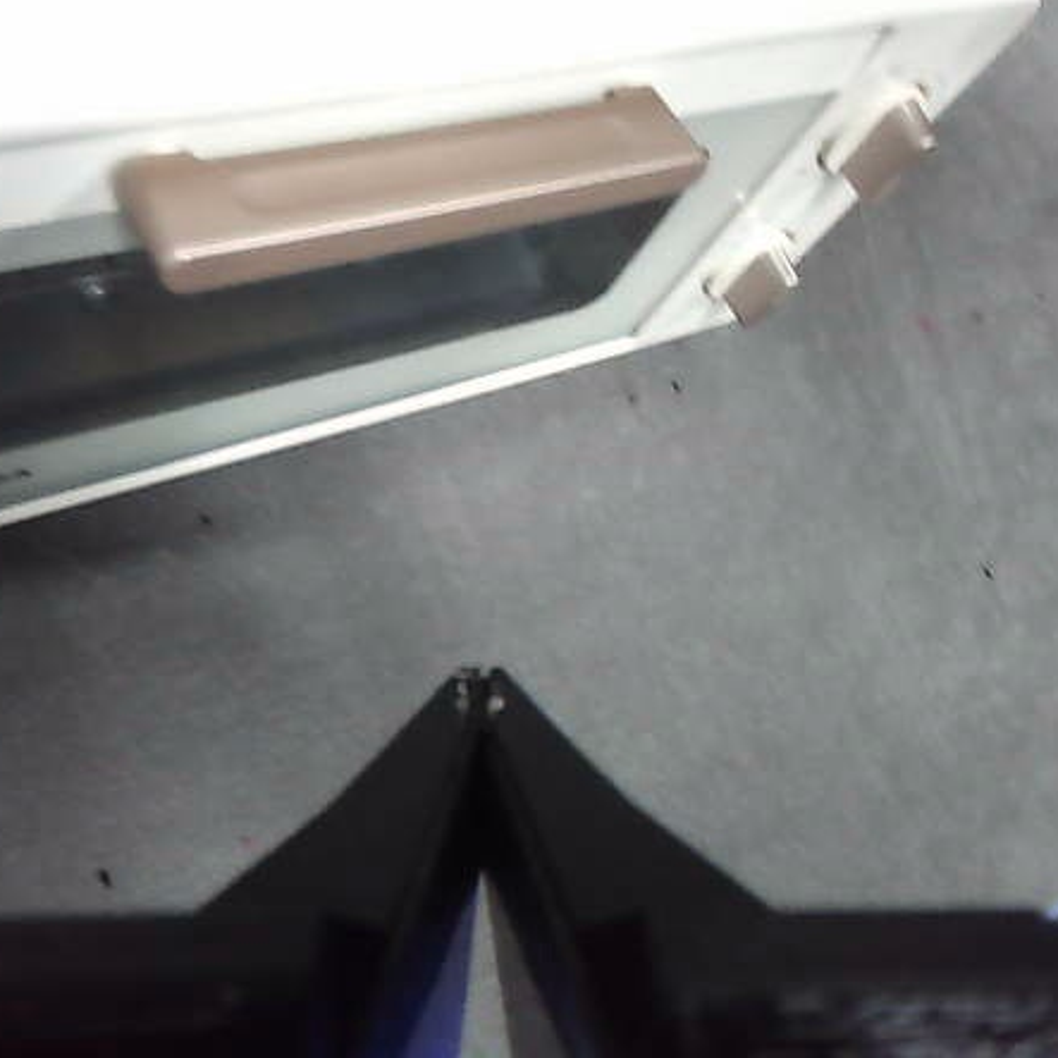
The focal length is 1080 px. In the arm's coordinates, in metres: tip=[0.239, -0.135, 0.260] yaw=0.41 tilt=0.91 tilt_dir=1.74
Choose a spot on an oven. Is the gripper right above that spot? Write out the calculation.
Oven: at (297, 56)
Where the gripper would land: (239, 971)
Offset right in the picture: about -0.028 m (measured in the arm's xy plane; from this camera angle, the point appears right of the landing spot)
Offset up in the picture: about 0.149 m
Picture right, in the arm's axes = (cos(yaw), sin(yaw)) = (cos(0.41), sin(0.41)) = (0.917, 0.399)
Picture up, in the arm's axes = (-sin(yaw), cos(yaw)) = (-0.399, 0.917)
Move = offset right * picture right + offset up * picture up = -0.028 * (0.917, 0.399) + 0.149 * (-0.399, 0.917) = (-0.085, 0.125) m
Target = tip + move = (0.239, -0.135) + (-0.085, 0.125) = (0.154, -0.010) m
Length of the move = sqrt((-0.085)^2 + 0.125^2) = 0.151 m
Lined up (within 0.02 m)? 0.151 >= 0.02, so no
